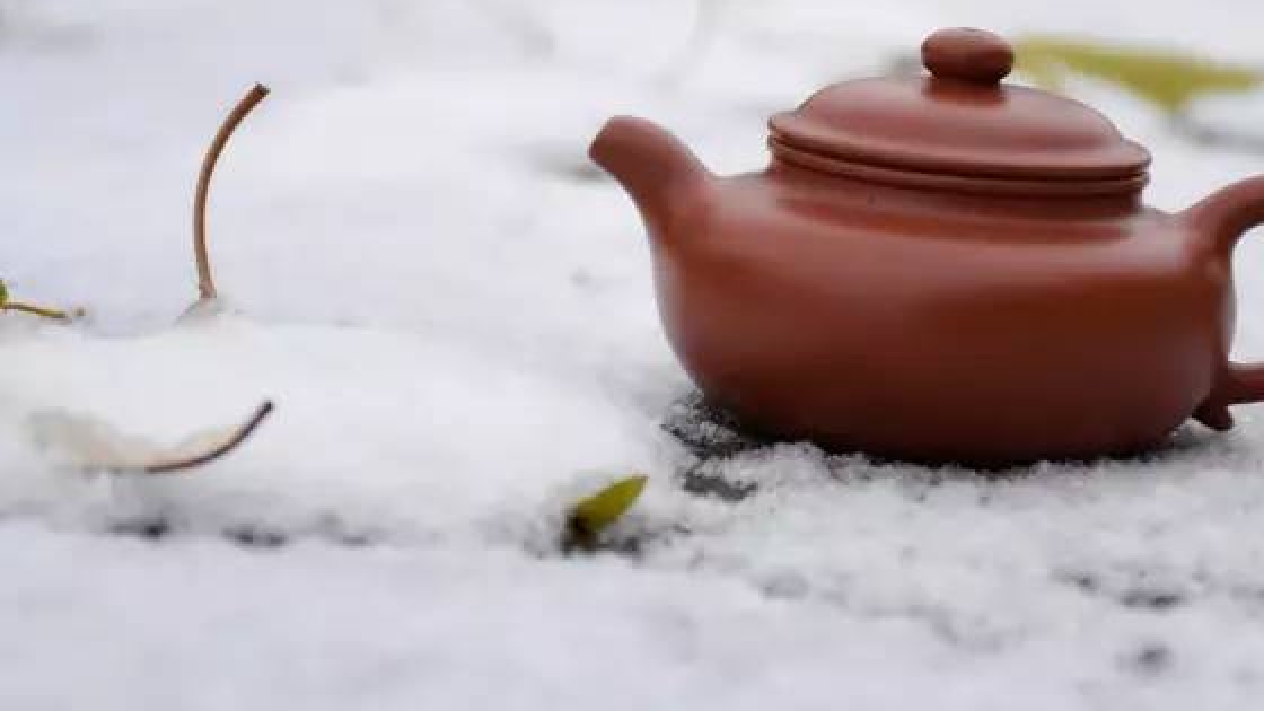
Tell me how far into the scene the curved twig at (204, 186) sits, measured from the camera.

45.5 centimetres

Estimate the distance that separates the teapot lid at (962, 129) and the curved twig at (204, 186).

14.2 centimetres

Can you tell if the teapot lid at (962, 129) is more than 25 centimetres away from the camera?

Yes

Give me the range from the camera to pixel (249, 490).

40.3 centimetres

Along the viewing direction, how far away is the teapot at (969, 274)?

42.3 centimetres

what is distance of pixel (120, 481) to the camera

40.1 centimetres

